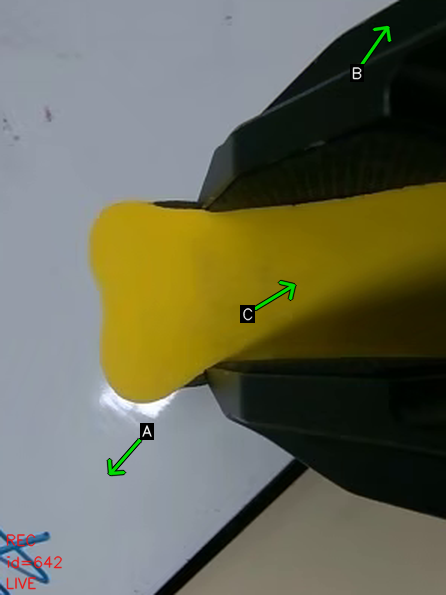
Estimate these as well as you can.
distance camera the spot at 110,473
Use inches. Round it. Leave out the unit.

7

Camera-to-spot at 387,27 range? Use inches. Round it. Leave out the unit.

3

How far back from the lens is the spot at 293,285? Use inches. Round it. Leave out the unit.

4

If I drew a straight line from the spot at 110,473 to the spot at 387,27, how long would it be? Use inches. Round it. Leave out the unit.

6

